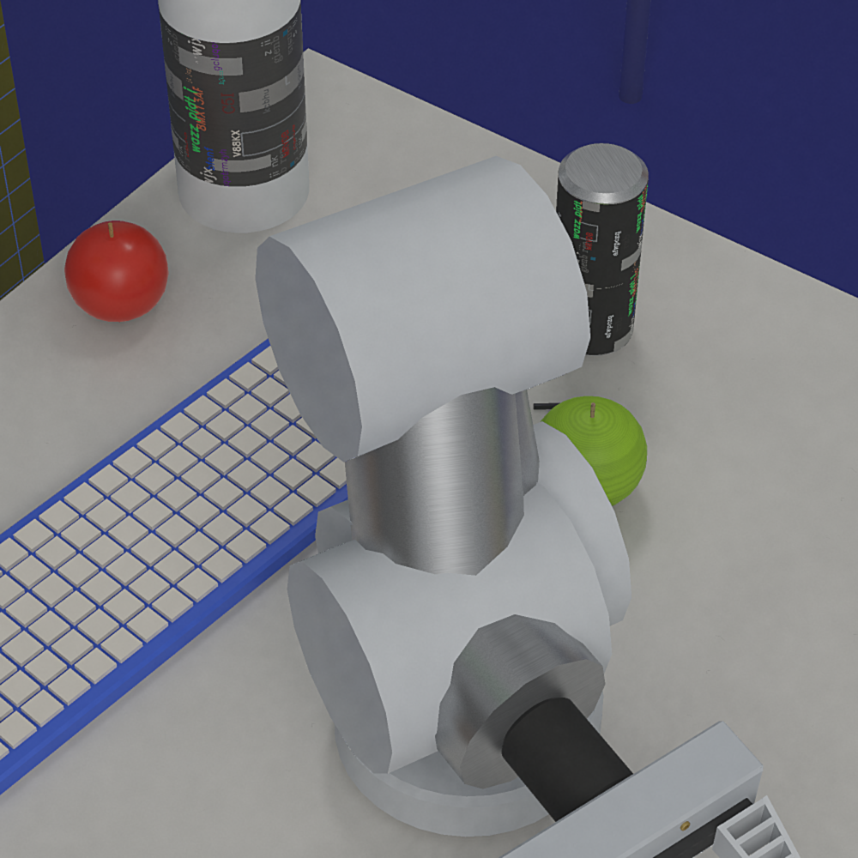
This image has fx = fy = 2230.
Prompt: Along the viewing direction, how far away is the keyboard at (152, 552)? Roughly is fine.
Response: 1.3 metres.

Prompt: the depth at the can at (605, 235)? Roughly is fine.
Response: 1.3 metres.

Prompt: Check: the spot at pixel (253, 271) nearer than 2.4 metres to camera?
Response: Yes.

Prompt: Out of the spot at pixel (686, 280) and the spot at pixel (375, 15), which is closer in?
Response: The spot at pixel (686, 280).

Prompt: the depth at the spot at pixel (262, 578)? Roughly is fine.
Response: 1.3 metres.

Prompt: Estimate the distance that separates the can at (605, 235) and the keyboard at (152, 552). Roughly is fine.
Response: 0.3 metres.

